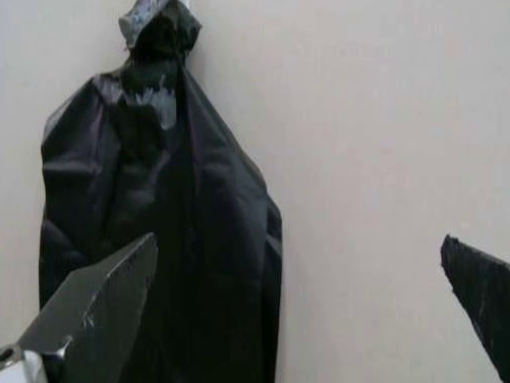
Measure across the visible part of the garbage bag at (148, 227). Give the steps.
Real size ≈ 29.2 cm
Edge pixels: (42, 227), (281, 227)
Apparent size = 281 − 42 = 239 px
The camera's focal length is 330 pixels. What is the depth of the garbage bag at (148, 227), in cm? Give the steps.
Distance = focal length × real size ÷ apparent size = 330 × 29.2 ÷ 239 = 40.3 cm
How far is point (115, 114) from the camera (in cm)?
36.0
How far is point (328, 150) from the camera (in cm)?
36.6
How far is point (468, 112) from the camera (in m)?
0.341
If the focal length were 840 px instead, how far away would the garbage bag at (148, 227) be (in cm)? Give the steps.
Distance = focal length × real size ÷ apparent size = 840 × 29.2 ÷ 239 = 102.6 cm
